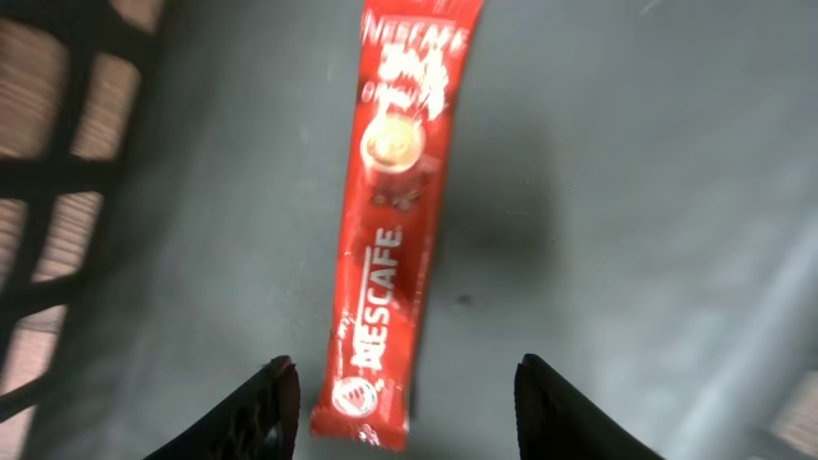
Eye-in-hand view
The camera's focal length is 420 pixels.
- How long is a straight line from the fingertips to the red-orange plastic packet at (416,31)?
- Approximately 101mm.
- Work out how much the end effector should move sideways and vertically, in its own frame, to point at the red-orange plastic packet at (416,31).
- Right: 3mm, up: 71mm.
